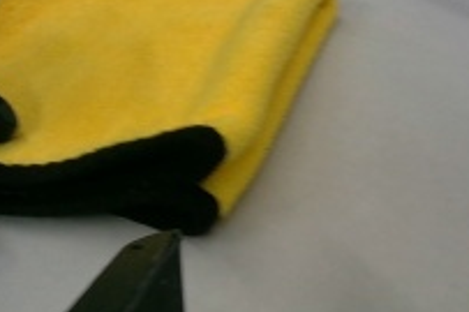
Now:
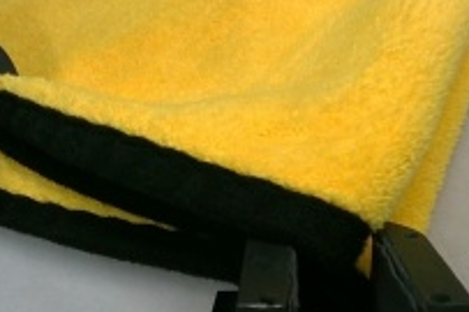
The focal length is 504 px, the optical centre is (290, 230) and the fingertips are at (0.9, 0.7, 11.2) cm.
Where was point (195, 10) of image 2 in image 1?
[120, 61]
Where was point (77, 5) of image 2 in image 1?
[40, 70]
